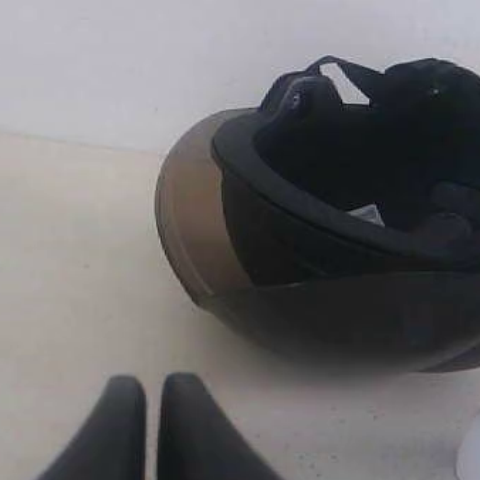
Given the gripper's current pointing direction, how far ahead of the fingertips is the black helmet at [385, 276]?
=> 18.4 cm.
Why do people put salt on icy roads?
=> Salt lowers the freezing point of water, which helps the ice melt.
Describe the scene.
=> A black helmet with a tinted visor lies upside down on a pale surface, with its dark padded inside and strap showing. Two dark gripper fingers reach in from the bottom edge, and part of a white object shows at the lower right. Behind it is a plain, whitish background.
how far from the smoky visor at [202, 225] are the gripper tips right now
=> 25.2 cm.
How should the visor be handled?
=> Gently, to avoid scratching it.
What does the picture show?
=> It shows an upturned black helmet with a tinted visor on a pale surface, in front of a gripper.
